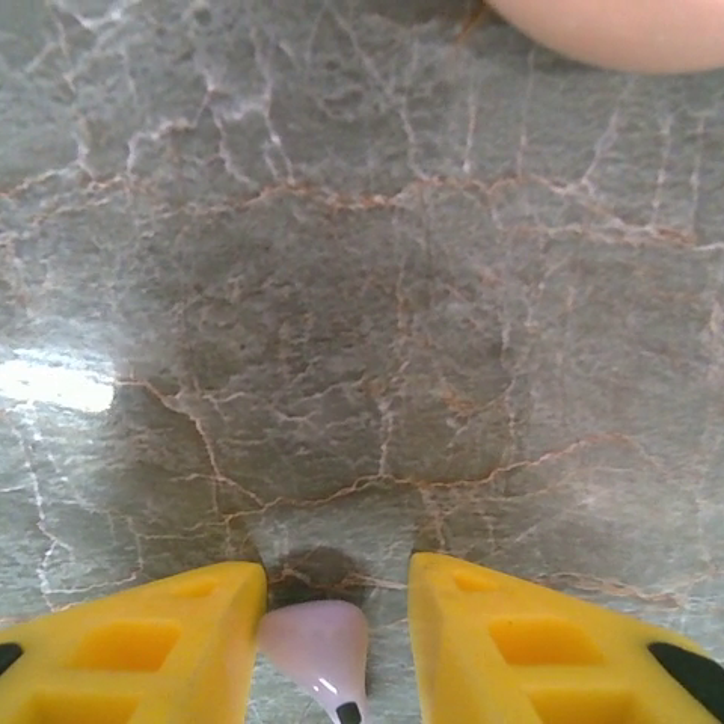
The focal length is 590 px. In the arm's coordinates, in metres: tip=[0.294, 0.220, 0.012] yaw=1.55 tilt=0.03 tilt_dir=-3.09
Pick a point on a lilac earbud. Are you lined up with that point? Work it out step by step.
Lilac earbud: at (317, 640)
Spot straight below the gripper: (331, 578)
Error right in the image: about -0.002 m
Error up in the image: about -0.005 m
Image right, in the arm's axes = (cos(yaw), sin(yaw)) = (cos(1.55), sin(1.55)) = (0.021, 1.000)
Image up, in the arm's axes = (-sin(yaw), cos(yaw)) = (-1.000, 0.021)
Move = error right * image right + error up * image up = -0.002 * (0.021, 1.000) + (-0.005) * (-1.000, 0.021) = (0.005, -0.002) m
Goal = tip + move = (0.294, 0.220) + (0.005, -0.002) = (0.299, 0.218) m
Length of the move = sqrt(0.005^2 + (-0.002)^2) = 0.005 m
Lined up (within 0.02 m)? 0.005 < 0.02, so yes
